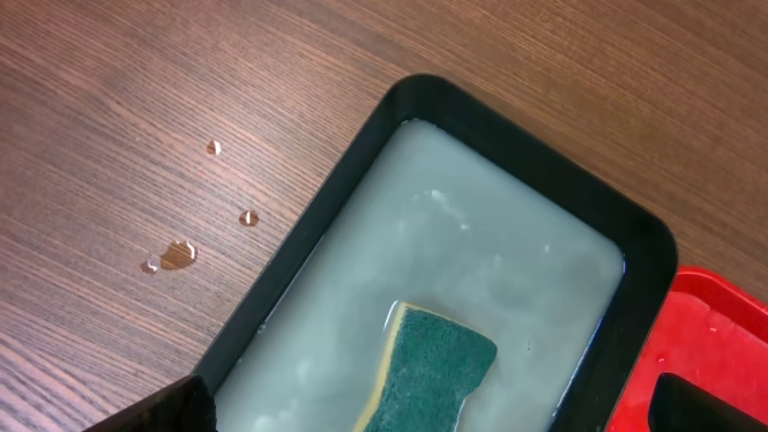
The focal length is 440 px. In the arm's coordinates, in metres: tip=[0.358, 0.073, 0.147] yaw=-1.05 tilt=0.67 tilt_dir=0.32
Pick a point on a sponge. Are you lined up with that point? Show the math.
Sponge: at (439, 357)
Spot straight below the gripper: (391, 360)
Offset right in the picture ~ 0.024 m
Offset up in the picture ~ 0.001 m
Picture right, in the arm's axes = (cos(yaw), sin(yaw)) = (cos(-1.05), sin(-1.05)) = (0.498, -0.867)
Picture up, in the arm's axes = (-sin(yaw), cos(yaw)) = (0.867, 0.498)
Move = offset right * picture right + offset up * picture up = 0.024 * (0.498, -0.867) + 0.001 * (0.867, 0.498) = (0.013, -0.020) m
Goal = tip + move = (0.358, 0.073) + (0.013, -0.020) = (0.371, 0.053) m
Distance to move = sqrt(0.013**2 + (-0.020)**2) = 0.024 m
Lined up (within 0.02 m)? 0.024 >= 0.02, so no
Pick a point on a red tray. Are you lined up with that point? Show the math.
Red tray: at (724, 342)
Spot straight below the gripper: (391, 360)
Offset right in the picture ~ 0.217 m
Offset up in the picture ~ 0.008 m
Picture right, in the arm's axes = (cos(yaw), sin(yaw)) = (cos(-1.05), sin(-1.05)) = (0.498, -0.867)
Picture up, in the arm's axes = (-sin(yaw), cos(yaw)) = (0.867, 0.498)
Move = offset right * picture right + offset up * picture up = 0.217 * (0.498, -0.867) + 0.008 * (0.867, 0.498) = (0.115, -0.184) m
Goal = tip + move = (0.358, 0.073) + (0.115, -0.184) = (0.473, -0.111) m
Distance to move = sqrt(0.115**2 + (-0.184)**2) = 0.217 m
Lined up (within 0.02 m)? 0.217 >= 0.02, so no
